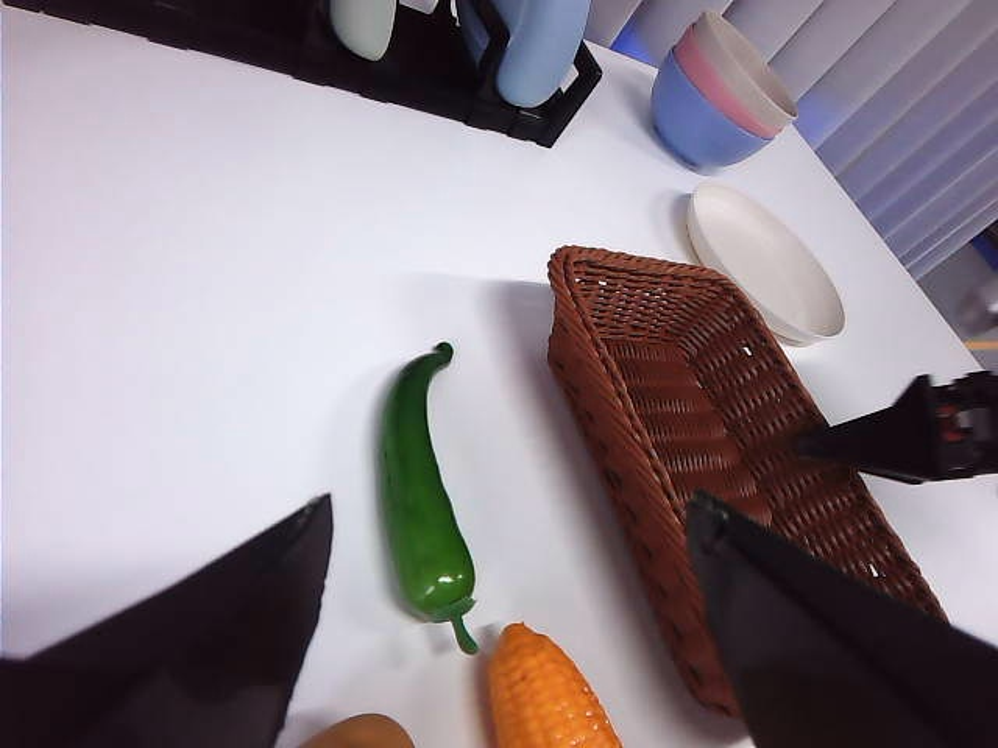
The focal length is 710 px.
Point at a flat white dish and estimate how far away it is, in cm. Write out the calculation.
Location: (763, 265)
Opposite edges: (690, 195), (837, 334)
Span in pixels = √((837 − 690)² + (334 − 195)²) = 202 px
Real span ≈ 19.6 cm
Depth = focal length × real span / span in pixels = 710 × 19.6 / 202 = 68.9 cm
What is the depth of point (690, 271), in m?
0.473
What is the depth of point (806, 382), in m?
0.652
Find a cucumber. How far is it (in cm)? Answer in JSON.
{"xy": [421, 497], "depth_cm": 31.4}
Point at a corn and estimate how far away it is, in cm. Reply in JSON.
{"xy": [546, 695], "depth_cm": 27.3}
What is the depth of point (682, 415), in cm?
47.7
